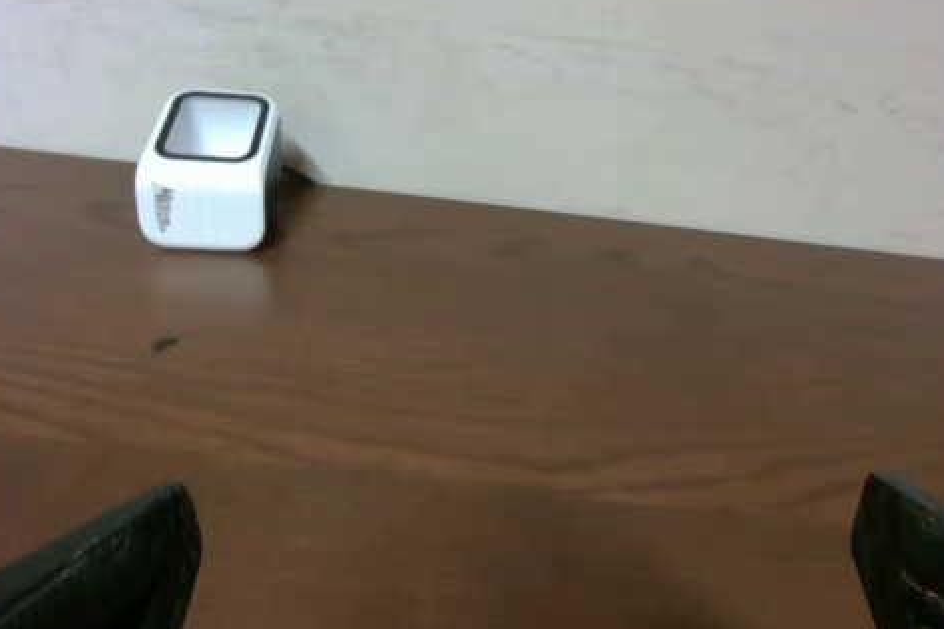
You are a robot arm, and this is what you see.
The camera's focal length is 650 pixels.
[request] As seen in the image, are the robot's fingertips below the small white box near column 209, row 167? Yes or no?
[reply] yes
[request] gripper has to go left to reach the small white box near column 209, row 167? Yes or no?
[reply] yes
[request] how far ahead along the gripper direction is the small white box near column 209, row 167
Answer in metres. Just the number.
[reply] 0.380
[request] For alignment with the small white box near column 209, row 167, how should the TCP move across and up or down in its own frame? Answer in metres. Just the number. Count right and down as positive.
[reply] (-0.217, 0.035)
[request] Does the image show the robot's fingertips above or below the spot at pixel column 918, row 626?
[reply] above
